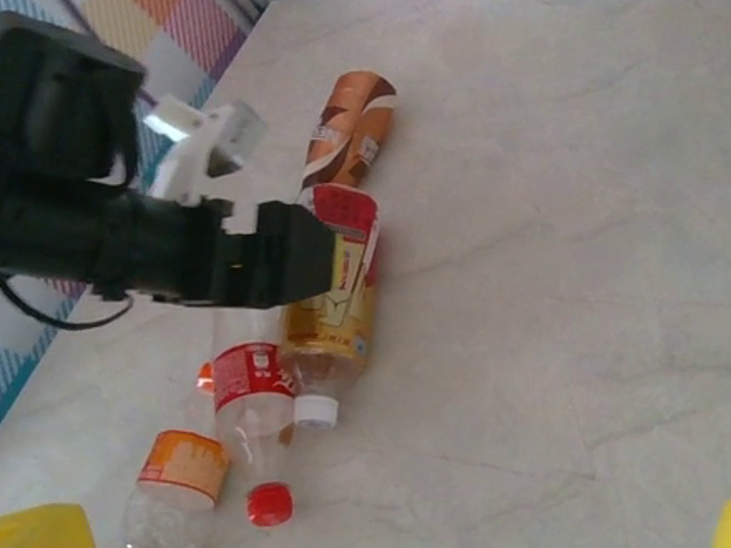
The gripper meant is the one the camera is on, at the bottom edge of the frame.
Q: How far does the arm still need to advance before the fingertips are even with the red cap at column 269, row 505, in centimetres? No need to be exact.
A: 26 centimetres.
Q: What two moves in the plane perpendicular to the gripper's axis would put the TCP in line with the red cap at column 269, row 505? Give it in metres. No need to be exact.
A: 0.08 metres to the left / 0.25 metres down.
